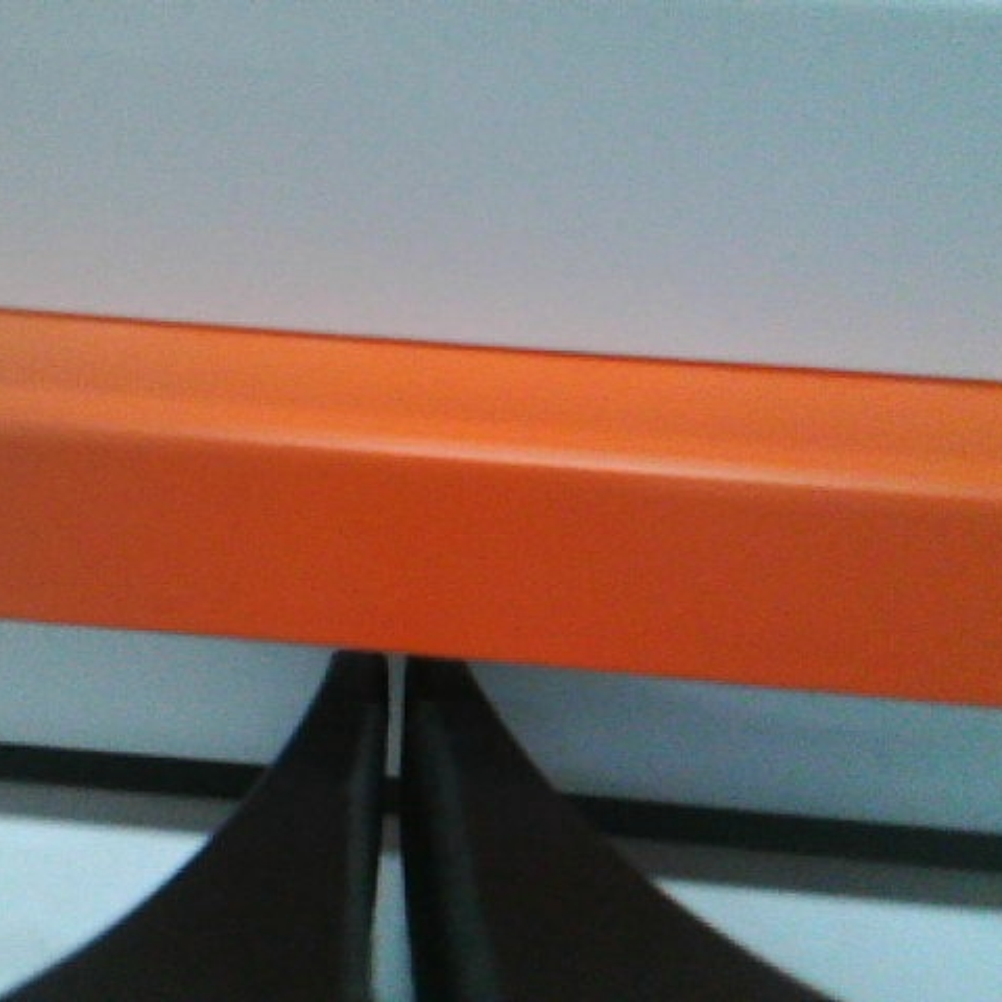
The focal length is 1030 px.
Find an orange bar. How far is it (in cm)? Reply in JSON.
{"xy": [735, 522], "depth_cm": 8.7}
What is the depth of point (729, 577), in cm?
8.9
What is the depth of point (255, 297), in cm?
10.3
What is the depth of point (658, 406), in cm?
9.5
